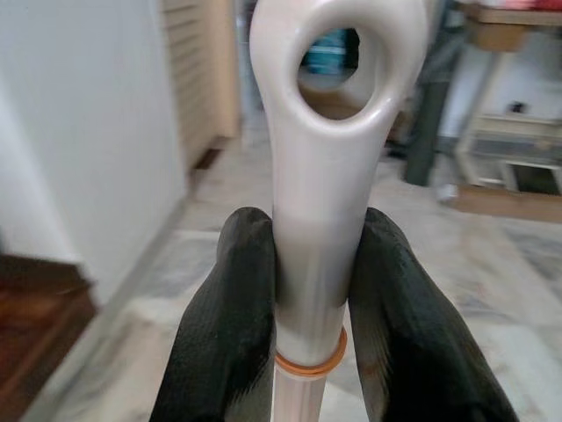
From the camera, how far is point column 68, row 268?
a) 802 mm
b) 533 mm
=> a
Point column 158, row 321 or point column 354, row 294: which one is farther away from the camera?
a) point column 158, row 321
b) point column 354, row 294
=> a
camera to the broom handle @ column 320, row 175 distance pls
a) 31 mm
b) 140 mm
c) 66 mm
d) 298 mm
=> c
What's the camera's distance to point column 351, row 141?
a) 62 mm
b) 94 mm
=> a
Measure the straight-line distance from point column 315, row 112 to the broom handle @ column 320, row 175.
=> 11 mm
Camera-to-point column 316, row 153 range?
a) 16 mm
b) 26 mm
c) 64 mm
d) 40 mm
=> c
What's the camera depth reading for point column 315, row 112?
a) 32 mm
b) 17 mm
c) 63 mm
=> c
